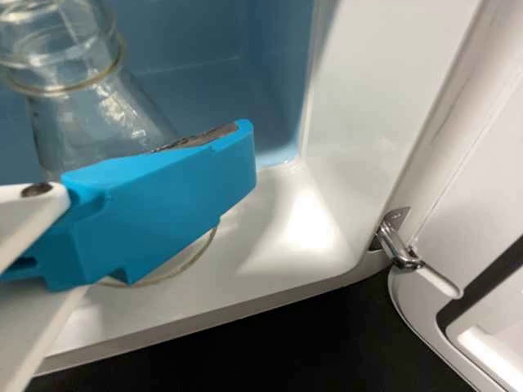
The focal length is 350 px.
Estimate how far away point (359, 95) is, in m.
0.14
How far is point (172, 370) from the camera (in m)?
0.17
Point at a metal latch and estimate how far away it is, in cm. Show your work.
Location: (404, 257)
Edges: (387, 214), (401, 269)
Apparent span = sqrt((401 - 387)**2 + (269 - 214)**2) = 57 px
Physical span ~ 2.4 cm
Distance from the camera = focal length * physical span / apparent span = 350 * 2.4 / 57 = 14.7 cm
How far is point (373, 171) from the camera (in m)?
0.14
